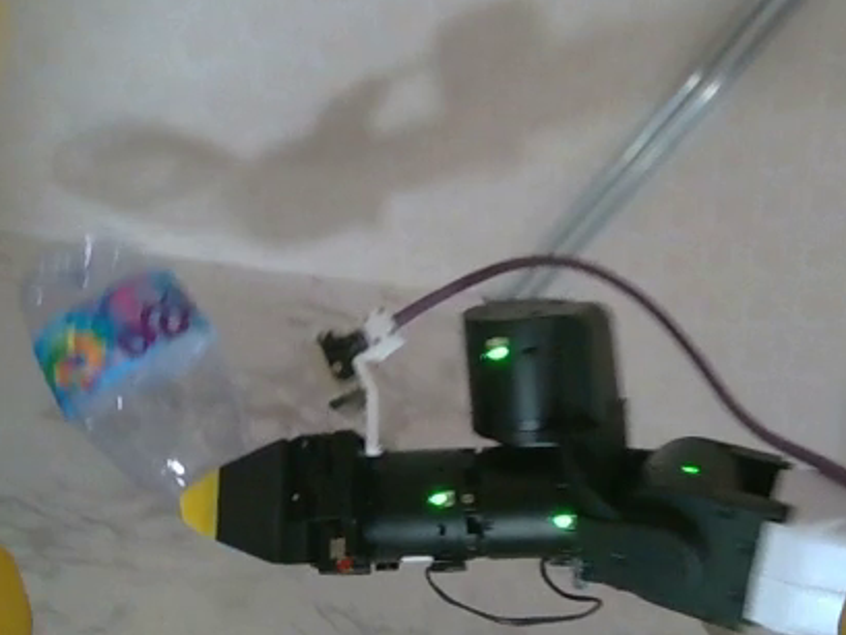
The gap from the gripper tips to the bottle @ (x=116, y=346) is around 39.2 cm.
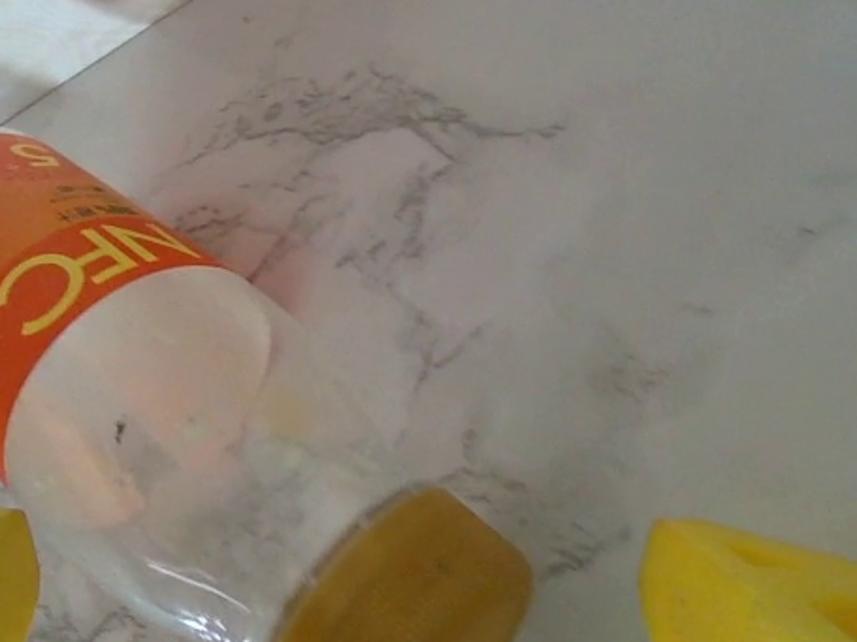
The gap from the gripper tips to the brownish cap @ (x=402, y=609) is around 1.0 cm.
